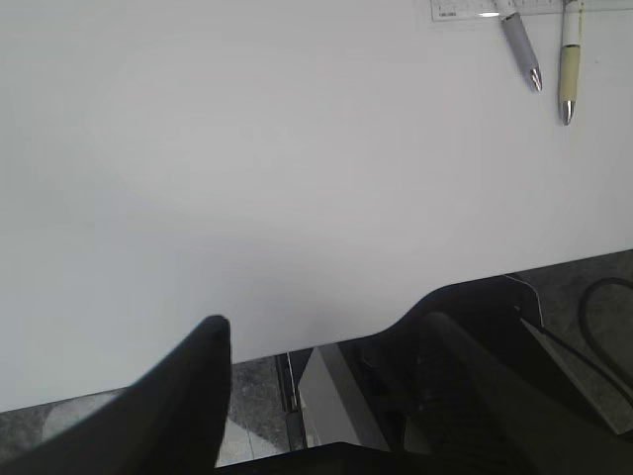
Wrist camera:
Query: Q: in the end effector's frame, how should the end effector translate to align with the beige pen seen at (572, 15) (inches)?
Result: 6.9 inches to the right, then 3.3 inches up.
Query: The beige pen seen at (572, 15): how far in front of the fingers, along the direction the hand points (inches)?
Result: 10.8 inches.
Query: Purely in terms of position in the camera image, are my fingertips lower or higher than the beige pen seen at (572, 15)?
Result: Lower.
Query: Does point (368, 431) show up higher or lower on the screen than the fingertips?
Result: Lower.
